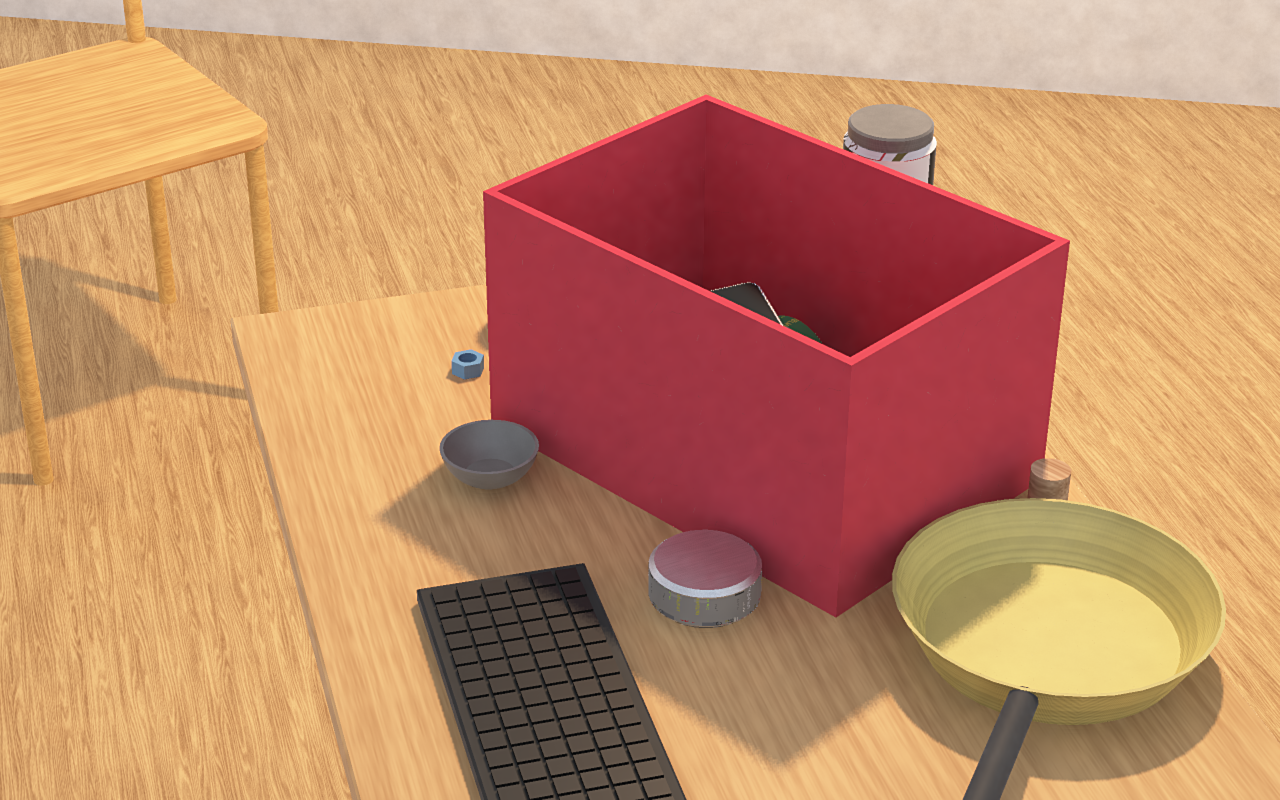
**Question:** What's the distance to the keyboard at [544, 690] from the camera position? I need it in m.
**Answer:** roughly 1.63 meters

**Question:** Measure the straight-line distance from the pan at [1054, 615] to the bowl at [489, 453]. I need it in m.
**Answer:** roughly 0.48 meters

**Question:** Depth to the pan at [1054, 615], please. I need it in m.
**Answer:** roughly 1.72 meters

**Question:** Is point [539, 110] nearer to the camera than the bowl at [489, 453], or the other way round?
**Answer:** the bowl at [489, 453]

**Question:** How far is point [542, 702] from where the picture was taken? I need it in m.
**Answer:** roughly 1.61 meters

